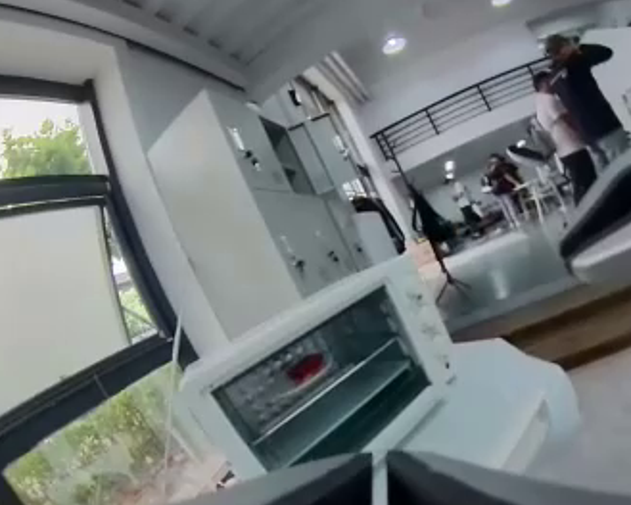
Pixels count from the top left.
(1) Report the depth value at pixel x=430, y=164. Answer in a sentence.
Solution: I'd estimate 6.36m.
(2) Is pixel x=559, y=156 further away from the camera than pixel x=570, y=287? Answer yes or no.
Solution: Yes
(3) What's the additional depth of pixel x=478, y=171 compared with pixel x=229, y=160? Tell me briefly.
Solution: Approximately 5.02m.
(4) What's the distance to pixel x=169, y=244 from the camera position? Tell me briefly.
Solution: Roughly 1.19m from the viewpoint.
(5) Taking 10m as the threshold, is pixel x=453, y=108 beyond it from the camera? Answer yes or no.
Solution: No
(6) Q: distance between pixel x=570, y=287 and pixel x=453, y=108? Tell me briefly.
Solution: Around 5.71m.
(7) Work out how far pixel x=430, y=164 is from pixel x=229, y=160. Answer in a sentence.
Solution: That's roughly 6.31m.
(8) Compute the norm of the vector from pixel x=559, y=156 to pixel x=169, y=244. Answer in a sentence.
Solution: My estimate is 2.96m.
